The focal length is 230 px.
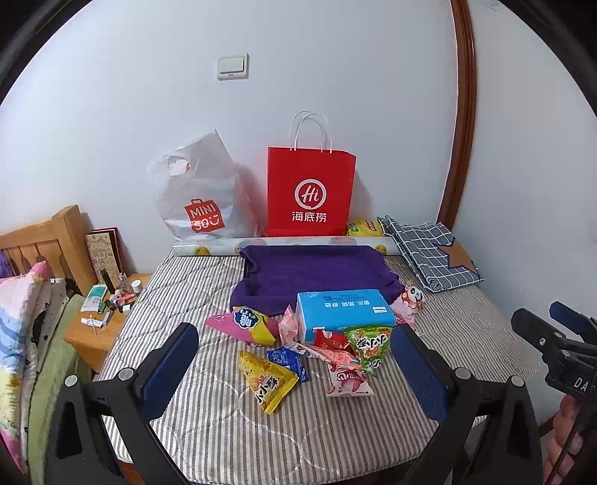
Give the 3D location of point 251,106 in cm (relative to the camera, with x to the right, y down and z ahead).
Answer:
(-12.2, -43.0, 53.3)

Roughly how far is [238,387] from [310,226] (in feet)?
1.54

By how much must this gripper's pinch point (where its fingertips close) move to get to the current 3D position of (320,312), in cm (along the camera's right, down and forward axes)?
(4.0, 4.7, 21.7)

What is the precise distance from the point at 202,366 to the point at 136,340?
0.478 feet

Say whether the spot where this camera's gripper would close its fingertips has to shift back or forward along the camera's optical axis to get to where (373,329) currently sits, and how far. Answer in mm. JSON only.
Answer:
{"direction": "forward", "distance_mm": 160}

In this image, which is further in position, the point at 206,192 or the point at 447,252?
the point at 447,252

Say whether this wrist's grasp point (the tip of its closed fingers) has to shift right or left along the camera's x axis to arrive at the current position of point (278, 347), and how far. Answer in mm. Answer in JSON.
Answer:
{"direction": "left", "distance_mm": 23}

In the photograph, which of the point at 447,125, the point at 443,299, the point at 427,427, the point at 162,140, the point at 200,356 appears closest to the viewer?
the point at 427,427

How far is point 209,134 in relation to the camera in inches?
17.79

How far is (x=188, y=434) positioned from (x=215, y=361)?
0.13m

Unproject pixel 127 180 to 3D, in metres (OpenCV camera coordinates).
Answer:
(-0.562, -0.264, 0.584)

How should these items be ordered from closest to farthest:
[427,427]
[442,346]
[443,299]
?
[427,427], [442,346], [443,299]

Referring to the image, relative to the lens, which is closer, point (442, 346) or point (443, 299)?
point (442, 346)

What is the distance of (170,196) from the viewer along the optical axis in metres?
0.50

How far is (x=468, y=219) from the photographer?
0.67 metres

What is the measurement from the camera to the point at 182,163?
1.435 ft

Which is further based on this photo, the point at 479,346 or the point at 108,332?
the point at 108,332

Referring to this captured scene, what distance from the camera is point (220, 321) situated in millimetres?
320

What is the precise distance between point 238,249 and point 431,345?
0.49 metres

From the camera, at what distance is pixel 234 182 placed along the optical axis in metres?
0.54

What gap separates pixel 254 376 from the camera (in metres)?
0.25

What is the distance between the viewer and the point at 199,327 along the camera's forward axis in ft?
1.23

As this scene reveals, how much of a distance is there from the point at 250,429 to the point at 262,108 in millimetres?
713

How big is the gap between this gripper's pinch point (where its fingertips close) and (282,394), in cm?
19.6

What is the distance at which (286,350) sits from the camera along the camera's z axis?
0.31 m

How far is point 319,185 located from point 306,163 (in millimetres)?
69

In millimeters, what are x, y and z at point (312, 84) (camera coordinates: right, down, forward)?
(49, -498, 512)
